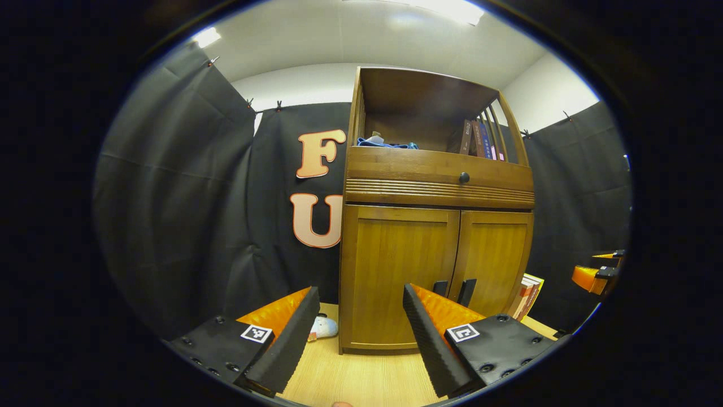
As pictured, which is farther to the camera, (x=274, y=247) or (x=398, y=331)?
(x=274, y=247)

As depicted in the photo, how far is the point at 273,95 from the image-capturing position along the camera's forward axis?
0.91 meters

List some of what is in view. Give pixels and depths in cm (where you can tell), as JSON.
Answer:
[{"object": "shoe cabinet", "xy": [438, 226], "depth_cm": 36.8}, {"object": "light wood floor", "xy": [351, 379]}]

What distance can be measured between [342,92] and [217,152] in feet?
2.66

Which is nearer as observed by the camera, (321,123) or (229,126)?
(229,126)

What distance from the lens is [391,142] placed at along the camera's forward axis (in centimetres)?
72.0

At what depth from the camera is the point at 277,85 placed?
3.002 ft

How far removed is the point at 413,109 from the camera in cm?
65.9

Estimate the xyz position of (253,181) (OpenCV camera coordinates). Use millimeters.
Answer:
(-566, -147, 825)

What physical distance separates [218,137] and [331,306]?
1.11m

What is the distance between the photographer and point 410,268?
37.4 centimetres

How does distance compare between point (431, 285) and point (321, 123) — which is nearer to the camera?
point (431, 285)

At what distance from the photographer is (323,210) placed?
893 millimetres

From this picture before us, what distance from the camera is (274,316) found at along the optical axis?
86 millimetres

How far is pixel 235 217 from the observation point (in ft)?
2.49

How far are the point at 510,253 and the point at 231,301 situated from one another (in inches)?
45.79

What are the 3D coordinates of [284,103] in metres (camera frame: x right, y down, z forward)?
(-0.484, -0.744, 0.908)

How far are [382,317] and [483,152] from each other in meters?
0.65
